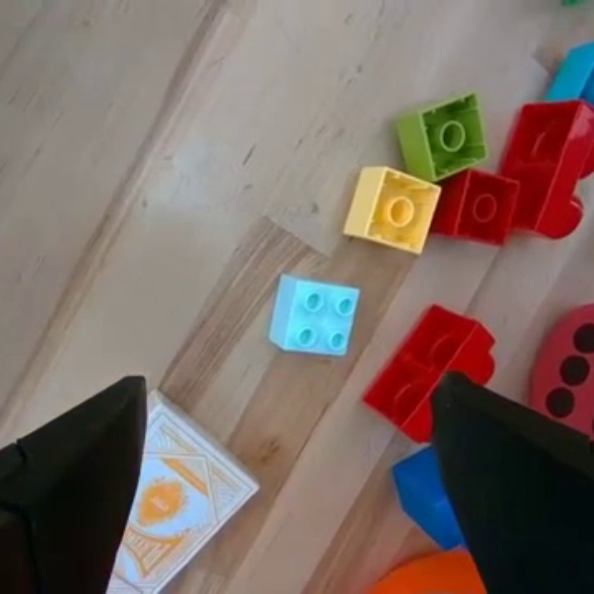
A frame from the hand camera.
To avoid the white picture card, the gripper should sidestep right.
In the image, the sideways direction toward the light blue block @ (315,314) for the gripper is right.
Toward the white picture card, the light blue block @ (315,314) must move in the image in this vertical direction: down.
